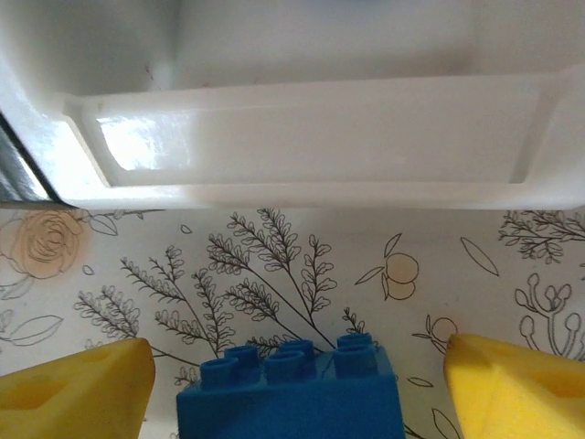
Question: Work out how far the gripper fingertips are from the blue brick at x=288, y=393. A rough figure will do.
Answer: Roughly 2 cm

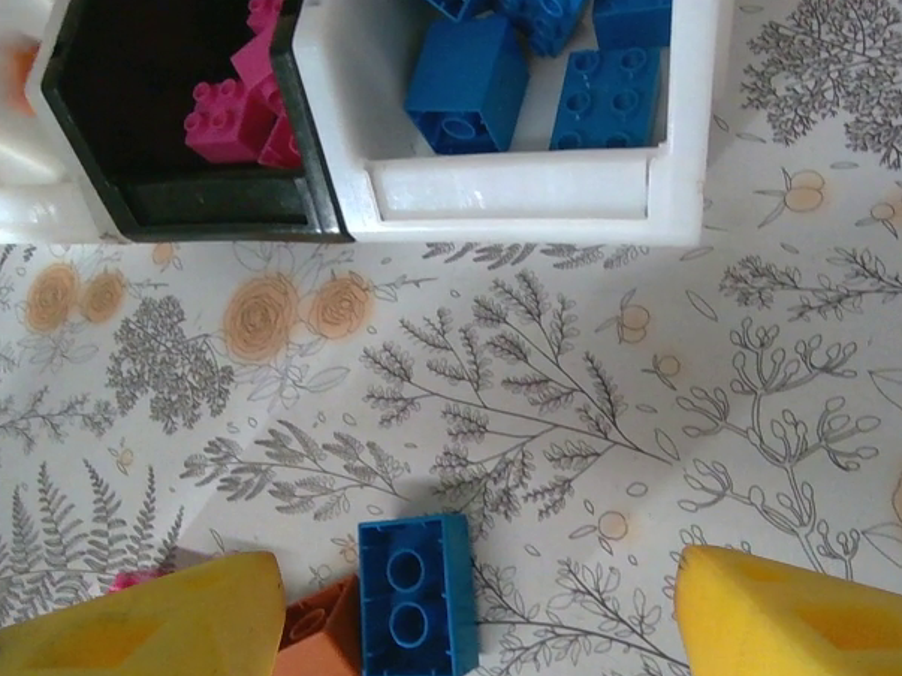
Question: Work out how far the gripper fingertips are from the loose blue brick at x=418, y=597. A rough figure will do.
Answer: Roughly 10 cm

